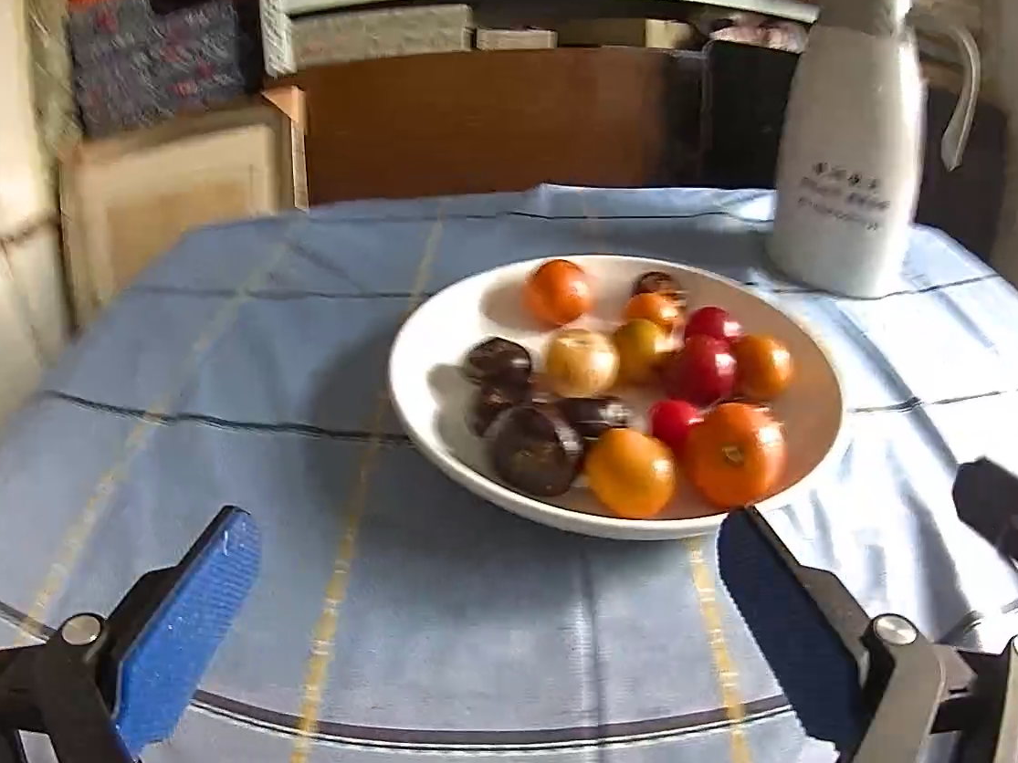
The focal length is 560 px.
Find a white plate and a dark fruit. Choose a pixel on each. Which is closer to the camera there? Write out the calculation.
White plate: at (473, 309), depth ≈ 37.3 cm
Dark fruit: at (533, 445), depth ≈ 23.9 cm
Depths: 23.9 < 37.3
Closer: dark fruit
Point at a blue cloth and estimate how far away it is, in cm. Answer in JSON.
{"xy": [529, 758], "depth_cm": 16.0}
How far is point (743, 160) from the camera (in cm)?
107.6
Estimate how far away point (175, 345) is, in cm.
39.1
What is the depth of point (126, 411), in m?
0.325
